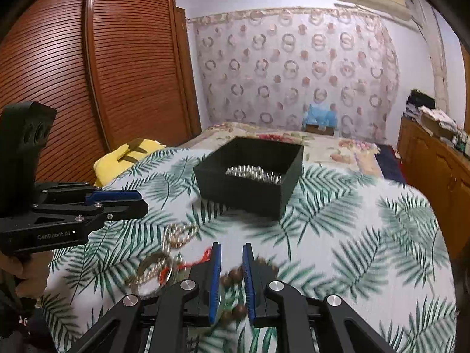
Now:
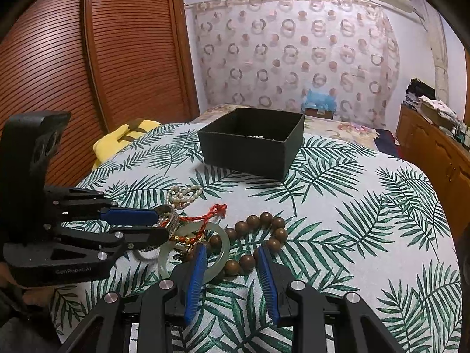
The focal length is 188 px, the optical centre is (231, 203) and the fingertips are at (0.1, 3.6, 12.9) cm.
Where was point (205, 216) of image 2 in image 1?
[199, 260]
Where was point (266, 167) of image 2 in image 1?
[262, 207]
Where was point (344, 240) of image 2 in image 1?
[337, 285]
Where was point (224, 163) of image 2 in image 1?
[221, 200]
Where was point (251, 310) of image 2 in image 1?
out of view
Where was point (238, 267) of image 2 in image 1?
[231, 317]
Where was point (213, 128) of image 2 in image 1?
[209, 165]
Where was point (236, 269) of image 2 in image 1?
[228, 319]
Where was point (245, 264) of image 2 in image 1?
[237, 314]
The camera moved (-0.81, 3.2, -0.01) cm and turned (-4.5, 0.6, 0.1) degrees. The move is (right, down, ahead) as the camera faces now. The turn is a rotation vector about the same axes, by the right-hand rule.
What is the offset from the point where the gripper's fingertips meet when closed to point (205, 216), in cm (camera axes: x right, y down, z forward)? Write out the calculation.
Same point in image 1: (199, 260)
Lens distortion: too large to triangulate
Depth ≈ 20.2 cm
Right of the camera = (x - centre x) · depth / focal length = (205 - 231) · 20.2 / 188 = -2.8 cm
Down from the camera = (y - centre y) · depth / focal length = (216 - 203) · 20.2 / 188 = 1.4 cm
From the fingertips = (right, down, depth) - fingertips = (-2.8, 1.4, 20.2) - (0.1, 3.6, 12.9) = (-2.9, -2.2, 7.3) cm
Between the fingers? no
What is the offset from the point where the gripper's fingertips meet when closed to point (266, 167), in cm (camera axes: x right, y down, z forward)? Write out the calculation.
Same point in image 1: (262, 207)
Lens distortion: small
With the camera's turn undone = (262, 207) rotated by (4.5, -0.6, -0.1) degrees = (260, 192)
Disparity in y = 192 - 167 = 25 px
Pixels from centre = 192 - 203 = -11 px
Depth = (focal length · move down - pixels from centre · move ahead) / disparity = (188 · 3.2 - (-11) · (-0.01)) / 25 = (601.6 - 0.11) / 25 = 601.49 / 25 = 24.1 cm
Right of the camera = (x - centre x) · depth / focal length = (266 - 231) · 24.1 / 188 = 4.5 cm
Down from the camera = (y - centre y) · depth / focal length = (167 - 203) · 24.1 / 188 = -4.6 cm
From the fingertips = (right, down, depth) - fingertips = (4.5, -4.6, 24.1) - (0.1, 3.6, 12.9) = (4.4, -8.2, 11.2) cm
Between the fingers? no
